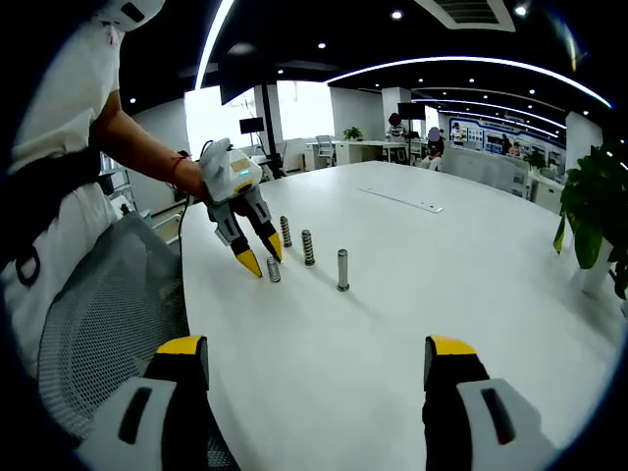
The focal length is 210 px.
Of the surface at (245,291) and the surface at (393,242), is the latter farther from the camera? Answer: Yep.
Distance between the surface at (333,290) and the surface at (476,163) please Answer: 41.1 inches.
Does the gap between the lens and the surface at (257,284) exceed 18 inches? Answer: Nope.
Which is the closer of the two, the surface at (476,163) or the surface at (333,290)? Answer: The surface at (333,290).
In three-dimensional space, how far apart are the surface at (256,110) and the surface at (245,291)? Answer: 194.6 inches.
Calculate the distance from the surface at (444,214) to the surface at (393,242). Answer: 8.8 inches.
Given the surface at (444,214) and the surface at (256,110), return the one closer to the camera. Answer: The surface at (444,214).
